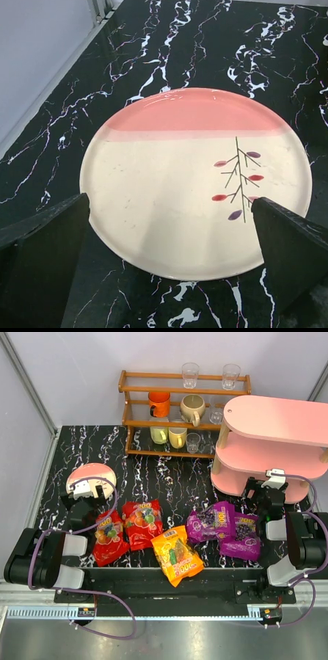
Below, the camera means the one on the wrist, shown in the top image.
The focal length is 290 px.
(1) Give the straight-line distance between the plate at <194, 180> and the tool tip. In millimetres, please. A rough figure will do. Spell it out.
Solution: one hundred fourteen millimetres
